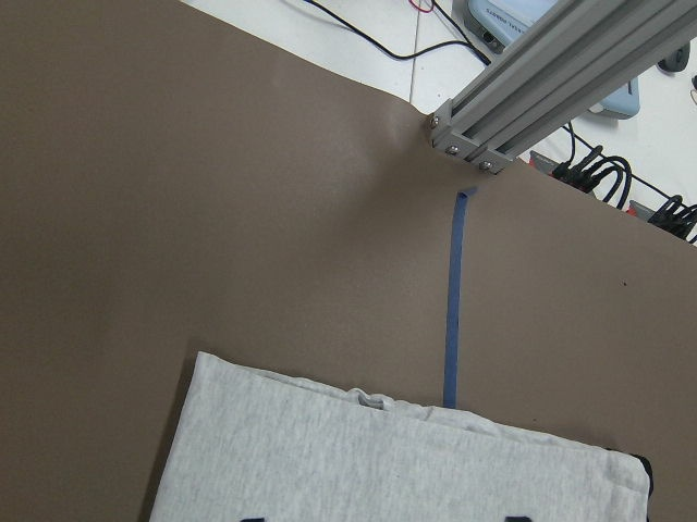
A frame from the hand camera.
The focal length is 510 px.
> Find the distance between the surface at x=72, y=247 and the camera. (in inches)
about 10.1 in
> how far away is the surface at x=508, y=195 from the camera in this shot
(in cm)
about 41.6 cm
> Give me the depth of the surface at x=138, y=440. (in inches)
about 9.5 in
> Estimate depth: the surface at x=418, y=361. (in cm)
about 32.5 cm
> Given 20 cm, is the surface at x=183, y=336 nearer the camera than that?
no
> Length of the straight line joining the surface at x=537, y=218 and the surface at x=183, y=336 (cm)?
about 30.1 cm
